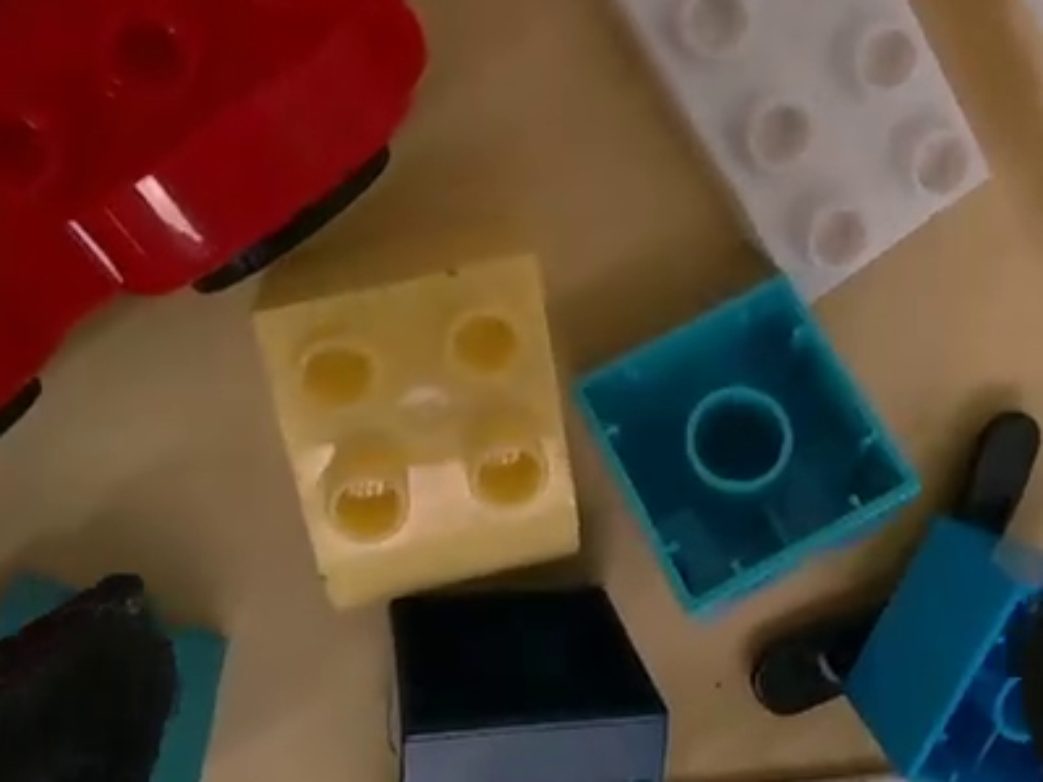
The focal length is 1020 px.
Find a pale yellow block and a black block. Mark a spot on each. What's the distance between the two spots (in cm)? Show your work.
Pale yellow block: at (453, 506), depth ≈ 12.4 cm
Black block: at (529, 704), depth ≈ 12.6 cm
Offset across the image ≈ 2.7 cm
Depth offset = 12.6 - 12.4 = 0.2 cm
Straight-line distance = √(offset across the image² + depth offset²) = √(2.7² + 0.2²) = 2.7 cm
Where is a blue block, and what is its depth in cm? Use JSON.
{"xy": [971, 655], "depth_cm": 14.0}
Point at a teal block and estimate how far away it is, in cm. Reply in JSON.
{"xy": [751, 440], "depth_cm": 13.4}
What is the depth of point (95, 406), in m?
0.132
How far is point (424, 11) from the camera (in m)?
0.127
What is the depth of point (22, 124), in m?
0.101
